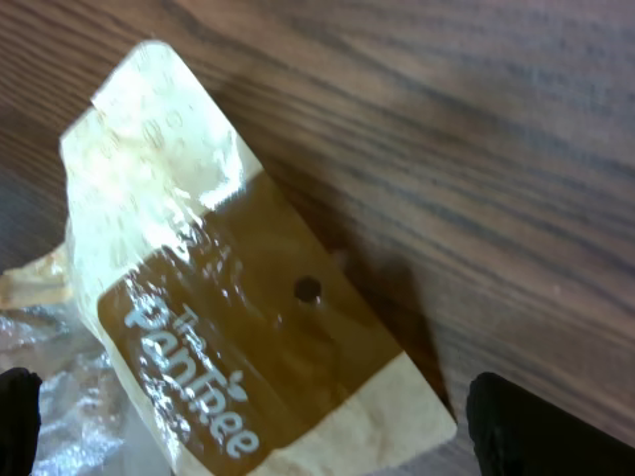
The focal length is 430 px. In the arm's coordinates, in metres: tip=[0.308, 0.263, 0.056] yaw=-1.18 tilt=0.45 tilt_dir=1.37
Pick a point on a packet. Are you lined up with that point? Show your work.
Packet: pixel (277, 388)
Spot straight below the gripper: (299, 344)
Gap right in the picture ≈ -0.006 m
Gap up in the picture ≈ -0.013 m
Picture right, in the arm's axes = (cos(yaw), sin(yaw)) = (cos(-1.18), sin(-1.18)) = (0.381, -0.925)
Picture up, in the arm's axes = (-sin(yaw), cos(yaw)) = (0.925, 0.381)
Move = gap right * picture right + gap up * picture up = -0.006 * (0.381, -0.925) + (-0.013) * (0.925, 0.381) = (-0.014, 0.001) m
New position = tip + move = (0.308, 0.263) + (-0.014, 0.001) = (0.294, 0.264) m
Length of the move = sqrt((-0.014)^2 + 0.001^2) = 0.014 m
Lined up (within 0.02 m)? 0.014 < 0.02, so yes
